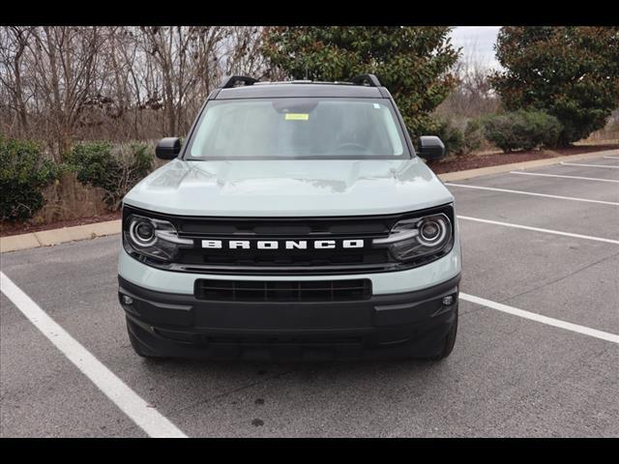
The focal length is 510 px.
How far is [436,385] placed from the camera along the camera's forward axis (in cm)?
305

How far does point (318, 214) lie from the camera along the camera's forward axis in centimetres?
251

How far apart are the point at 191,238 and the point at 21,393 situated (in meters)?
1.52

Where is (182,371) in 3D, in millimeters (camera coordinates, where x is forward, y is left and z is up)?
(3217, 805, -885)

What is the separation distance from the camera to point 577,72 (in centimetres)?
1889

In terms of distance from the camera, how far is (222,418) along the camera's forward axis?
2.75 meters

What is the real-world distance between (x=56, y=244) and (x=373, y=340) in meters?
5.58

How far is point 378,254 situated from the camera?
8.46 feet

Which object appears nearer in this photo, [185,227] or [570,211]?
[185,227]

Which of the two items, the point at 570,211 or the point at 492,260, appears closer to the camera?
the point at 492,260

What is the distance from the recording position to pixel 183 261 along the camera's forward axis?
2.61 m

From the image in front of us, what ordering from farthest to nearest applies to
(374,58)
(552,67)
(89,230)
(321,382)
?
(552,67) → (374,58) → (89,230) → (321,382)

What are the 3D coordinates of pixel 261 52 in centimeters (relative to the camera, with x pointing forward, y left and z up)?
(1318, 124, 465)

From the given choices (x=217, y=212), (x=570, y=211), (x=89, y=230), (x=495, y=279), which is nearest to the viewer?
(x=217, y=212)

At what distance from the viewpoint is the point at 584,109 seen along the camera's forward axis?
1914 cm

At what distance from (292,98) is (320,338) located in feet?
7.80

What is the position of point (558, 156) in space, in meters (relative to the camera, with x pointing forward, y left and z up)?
(18.14, -8.89, 2.71)

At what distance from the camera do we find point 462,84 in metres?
29.5

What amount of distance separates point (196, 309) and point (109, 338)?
62.1 inches

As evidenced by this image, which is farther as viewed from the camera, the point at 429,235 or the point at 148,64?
the point at 148,64

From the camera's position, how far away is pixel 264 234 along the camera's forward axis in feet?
8.32

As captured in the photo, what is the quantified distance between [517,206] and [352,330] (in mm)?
7484

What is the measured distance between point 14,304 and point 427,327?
375 cm
